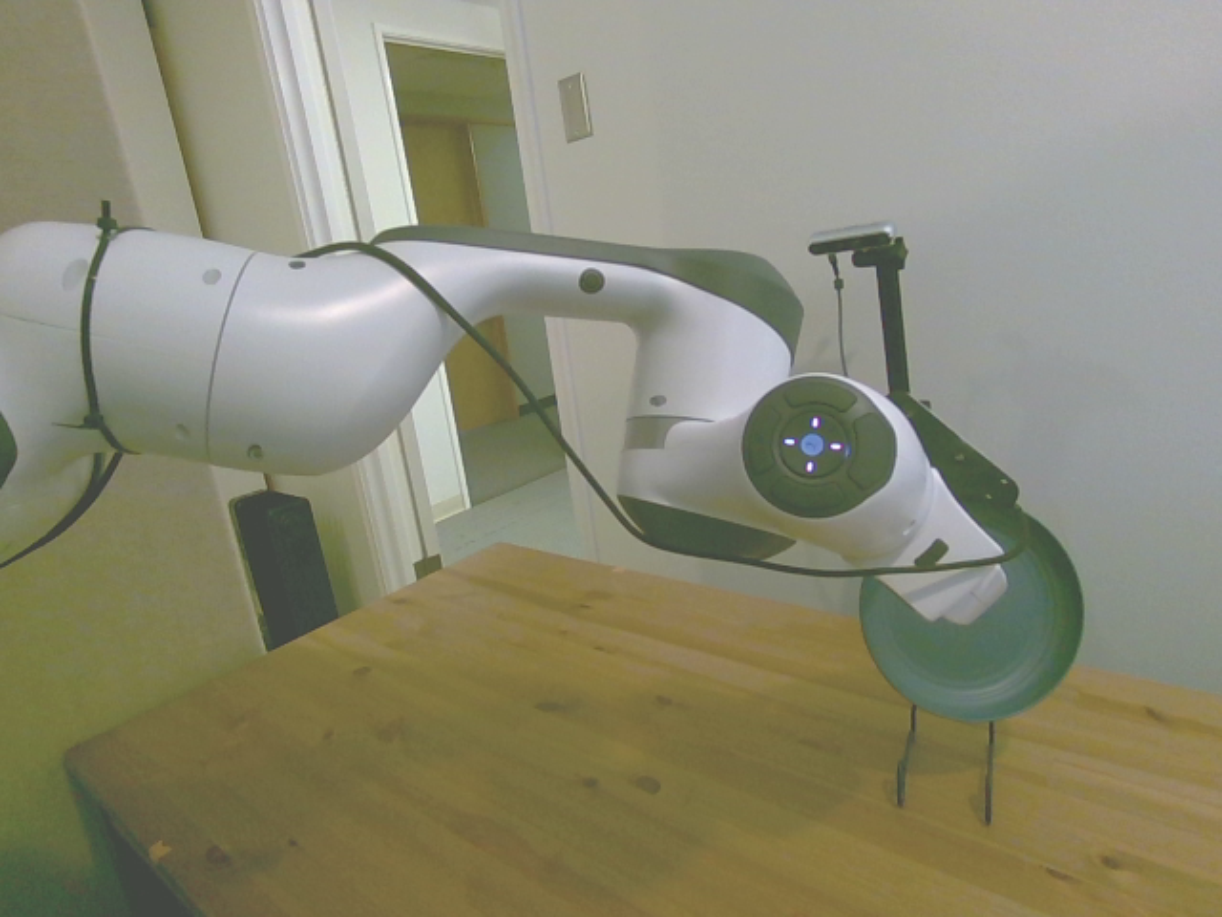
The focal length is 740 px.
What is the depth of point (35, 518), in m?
0.356
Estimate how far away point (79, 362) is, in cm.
31.2
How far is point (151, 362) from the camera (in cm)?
31.7
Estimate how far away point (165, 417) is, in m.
0.328
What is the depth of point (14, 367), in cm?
30.7
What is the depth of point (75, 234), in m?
0.323
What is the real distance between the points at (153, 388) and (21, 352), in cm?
5.0
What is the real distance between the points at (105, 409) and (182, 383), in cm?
3.6
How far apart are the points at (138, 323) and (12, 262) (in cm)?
5.5
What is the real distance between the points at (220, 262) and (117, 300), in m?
0.045
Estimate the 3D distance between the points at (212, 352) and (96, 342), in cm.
4.3
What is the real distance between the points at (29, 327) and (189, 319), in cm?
6.0
